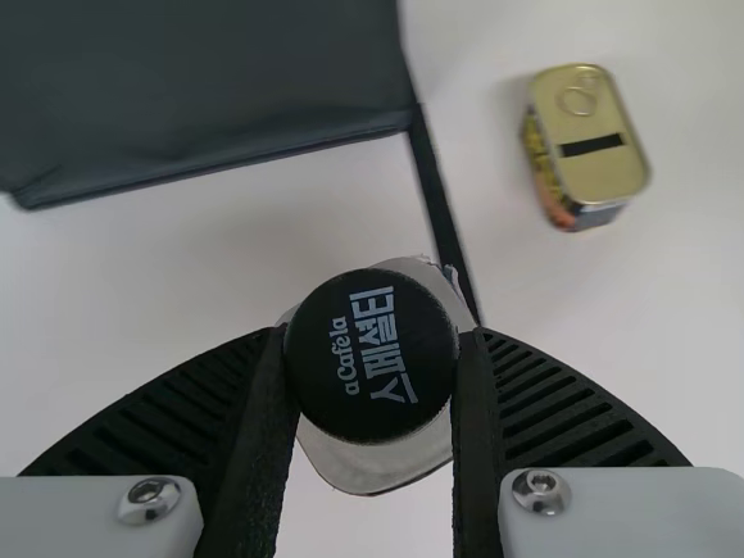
Operator: Can you tell how far the round cap at x=372, y=345 is from the camera? Reply in plain English.
Robot: 10.7 centimetres, roughly.
Operator: From the camera, how far is the gold tin at x=585, y=154? Reply in plain English.
Robot: Approximately 31.0 centimetres.
Operator: Measure the gold tin at x=585, y=154 for me, longest side. Reply in plain English.
Robot: Looks like 10.6 centimetres.
